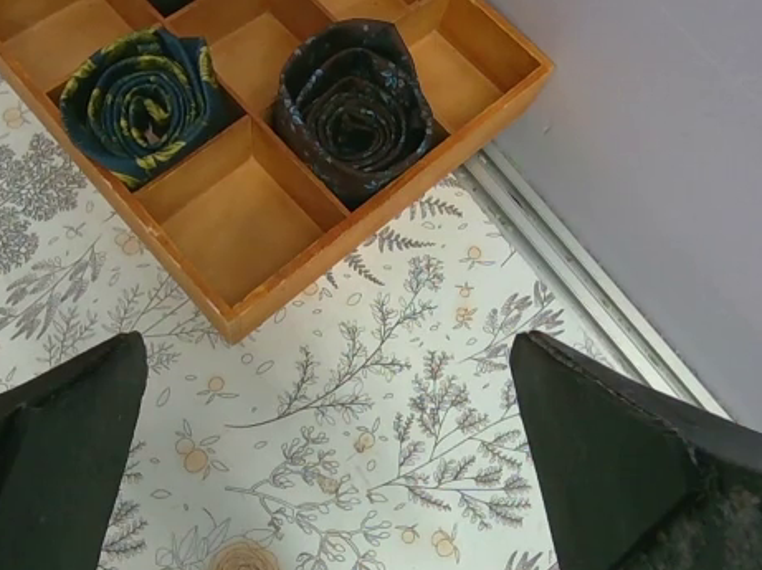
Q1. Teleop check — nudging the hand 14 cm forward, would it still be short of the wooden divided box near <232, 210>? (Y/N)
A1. Y.

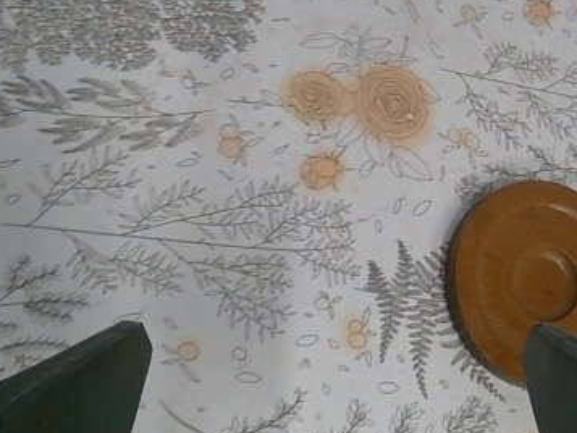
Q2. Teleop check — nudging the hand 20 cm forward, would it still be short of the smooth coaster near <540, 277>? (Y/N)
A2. N.

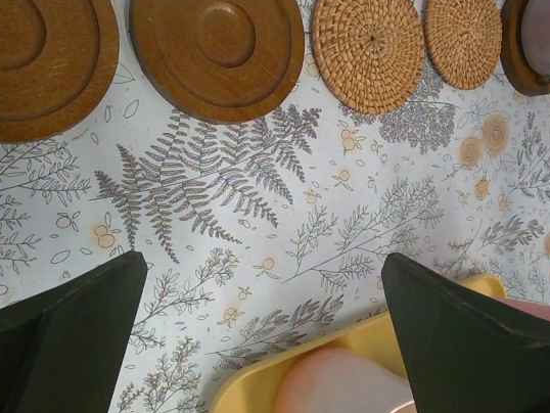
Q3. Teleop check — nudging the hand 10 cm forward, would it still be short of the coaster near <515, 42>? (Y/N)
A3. Y.

